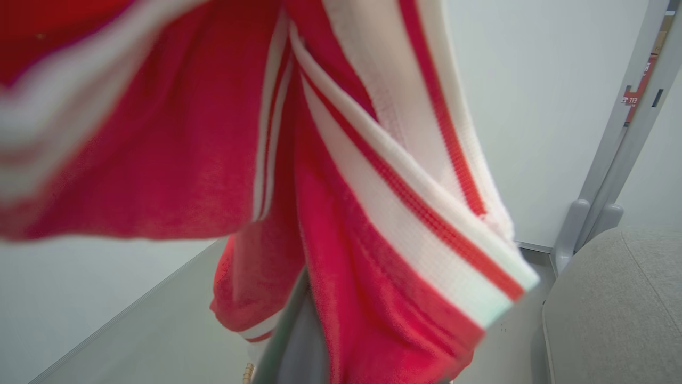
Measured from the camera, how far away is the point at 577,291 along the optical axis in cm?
37.9

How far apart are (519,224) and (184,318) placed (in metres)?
0.917

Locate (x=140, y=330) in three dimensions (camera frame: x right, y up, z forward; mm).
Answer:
(-503, -352, 638)

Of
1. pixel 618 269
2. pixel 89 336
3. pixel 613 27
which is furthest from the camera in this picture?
pixel 89 336

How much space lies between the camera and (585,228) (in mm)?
624

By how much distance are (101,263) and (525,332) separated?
940 mm

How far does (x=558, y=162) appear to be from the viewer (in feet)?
1.972

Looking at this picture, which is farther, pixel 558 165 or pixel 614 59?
pixel 558 165

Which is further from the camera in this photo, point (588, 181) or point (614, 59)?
point (588, 181)

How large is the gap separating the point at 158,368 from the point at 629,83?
1.145 m

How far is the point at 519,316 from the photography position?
1.986 ft

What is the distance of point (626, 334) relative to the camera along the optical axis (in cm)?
26.9

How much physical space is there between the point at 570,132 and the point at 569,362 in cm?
47.1

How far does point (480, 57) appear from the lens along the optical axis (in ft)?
1.901

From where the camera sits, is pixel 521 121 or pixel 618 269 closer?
pixel 618 269

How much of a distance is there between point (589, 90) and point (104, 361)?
1215mm

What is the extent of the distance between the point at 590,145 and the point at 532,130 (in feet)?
0.395

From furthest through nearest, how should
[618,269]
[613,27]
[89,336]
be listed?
[89,336]
[613,27]
[618,269]

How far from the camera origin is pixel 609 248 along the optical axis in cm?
36.6

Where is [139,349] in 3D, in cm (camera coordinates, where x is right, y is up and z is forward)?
(-47.3, -37.3, 59.4)

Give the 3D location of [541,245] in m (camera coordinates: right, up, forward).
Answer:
(0.547, -0.150, 0.699)

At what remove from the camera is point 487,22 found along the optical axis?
54.7 cm

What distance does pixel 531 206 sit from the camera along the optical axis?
26.26 inches
